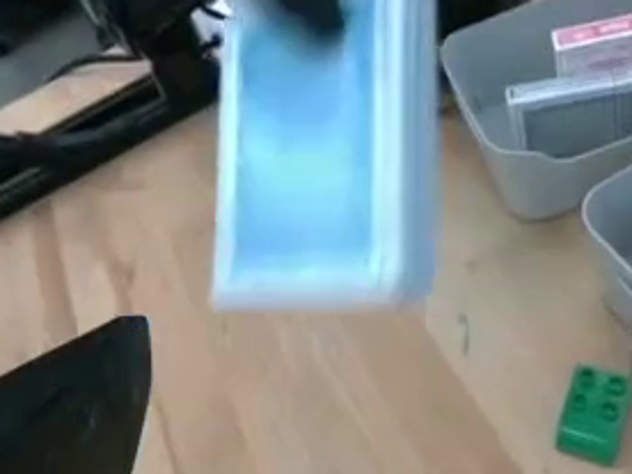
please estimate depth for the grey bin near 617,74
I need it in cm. 48.1 cm.
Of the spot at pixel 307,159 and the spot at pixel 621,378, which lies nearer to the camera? The spot at pixel 307,159.
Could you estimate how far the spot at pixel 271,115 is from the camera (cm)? 21.0 cm.
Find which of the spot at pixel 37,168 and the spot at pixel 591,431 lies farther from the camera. The spot at pixel 37,168.
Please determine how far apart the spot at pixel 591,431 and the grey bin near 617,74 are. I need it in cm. 23.1 cm.
